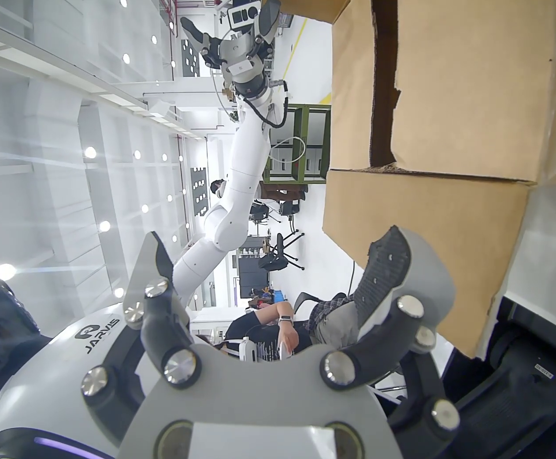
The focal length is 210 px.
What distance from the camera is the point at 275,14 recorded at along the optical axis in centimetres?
26.2

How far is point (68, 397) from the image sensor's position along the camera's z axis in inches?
8.89

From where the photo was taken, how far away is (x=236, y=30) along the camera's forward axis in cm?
34.8

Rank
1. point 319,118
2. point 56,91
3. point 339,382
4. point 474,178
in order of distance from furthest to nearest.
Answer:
point 56,91
point 319,118
point 474,178
point 339,382

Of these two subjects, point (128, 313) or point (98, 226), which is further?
point (98, 226)

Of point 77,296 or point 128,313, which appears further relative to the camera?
point 77,296

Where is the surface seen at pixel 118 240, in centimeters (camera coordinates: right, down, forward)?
(-374.1, 28.0, 467.1)

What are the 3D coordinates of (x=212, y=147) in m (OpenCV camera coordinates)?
(-2.082, -2.527, 6.373)

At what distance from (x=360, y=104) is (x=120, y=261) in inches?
235.33

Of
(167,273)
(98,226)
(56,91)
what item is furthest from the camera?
(98,226)

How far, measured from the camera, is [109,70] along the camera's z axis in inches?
150.03

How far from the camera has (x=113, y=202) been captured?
14.695 feet

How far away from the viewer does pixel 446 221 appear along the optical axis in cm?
15.2

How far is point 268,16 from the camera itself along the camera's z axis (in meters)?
0.269

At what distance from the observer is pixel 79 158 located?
3788mm

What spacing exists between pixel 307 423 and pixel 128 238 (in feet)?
19.947

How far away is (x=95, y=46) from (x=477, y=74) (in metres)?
5.885

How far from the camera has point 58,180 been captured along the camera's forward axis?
3452 mm

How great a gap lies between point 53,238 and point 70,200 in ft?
2.519

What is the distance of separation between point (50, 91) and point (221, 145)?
394.1cm

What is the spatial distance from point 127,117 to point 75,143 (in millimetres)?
1525

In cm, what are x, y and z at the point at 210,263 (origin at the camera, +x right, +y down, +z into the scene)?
(-16.9, 8.4, 51.4)

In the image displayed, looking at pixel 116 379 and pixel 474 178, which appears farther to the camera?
pixel 474 178
